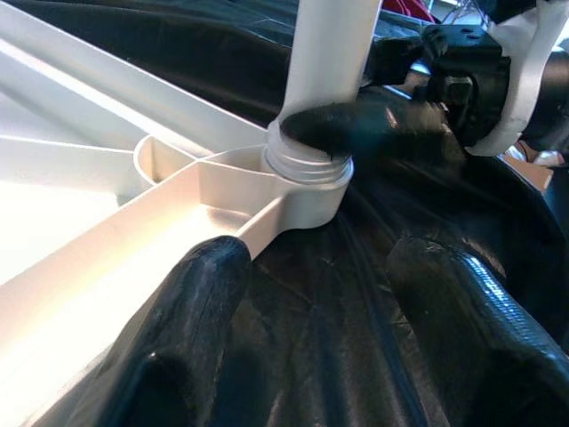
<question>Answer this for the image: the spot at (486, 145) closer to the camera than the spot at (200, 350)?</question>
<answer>No.</answer>
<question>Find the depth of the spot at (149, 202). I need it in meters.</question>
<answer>~0.176m.</answer>
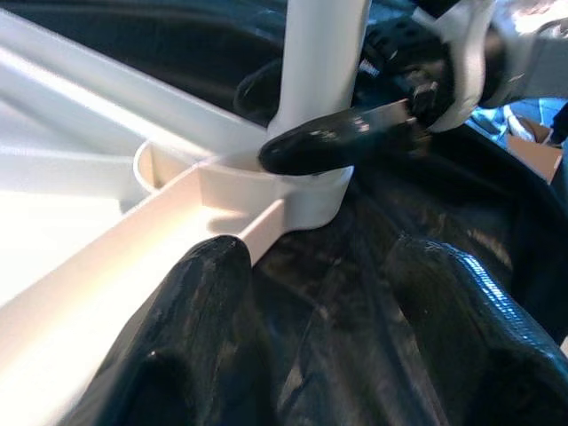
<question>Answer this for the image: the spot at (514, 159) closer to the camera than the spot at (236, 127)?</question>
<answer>No.</answer>
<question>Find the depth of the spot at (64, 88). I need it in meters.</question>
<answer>~0.275m.</answer>
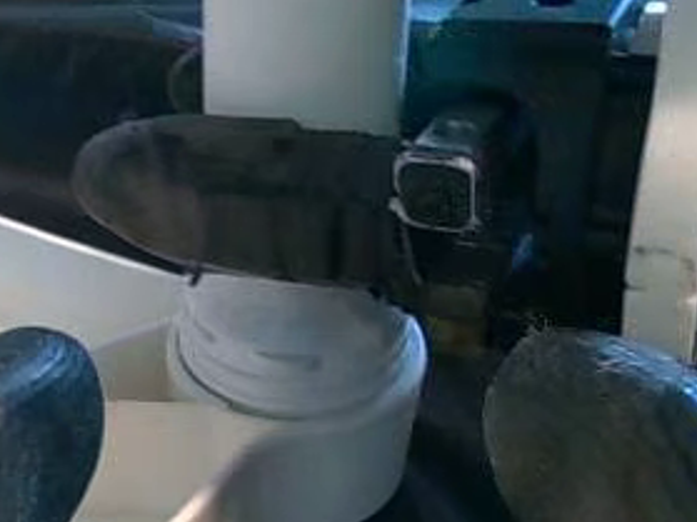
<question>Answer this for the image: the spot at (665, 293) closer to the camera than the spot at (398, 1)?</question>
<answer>Yes.</answer>
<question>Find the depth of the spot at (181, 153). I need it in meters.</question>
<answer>~0.174m.</answer>
